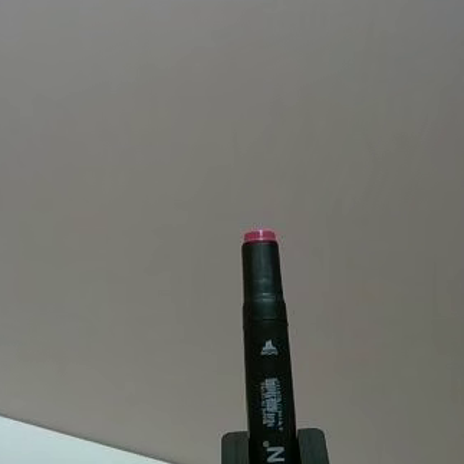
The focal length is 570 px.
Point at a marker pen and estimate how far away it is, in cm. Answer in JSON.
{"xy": [267, 359], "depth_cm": 16.0}
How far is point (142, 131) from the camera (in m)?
0.465
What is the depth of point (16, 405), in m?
0.573
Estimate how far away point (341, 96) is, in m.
0.415
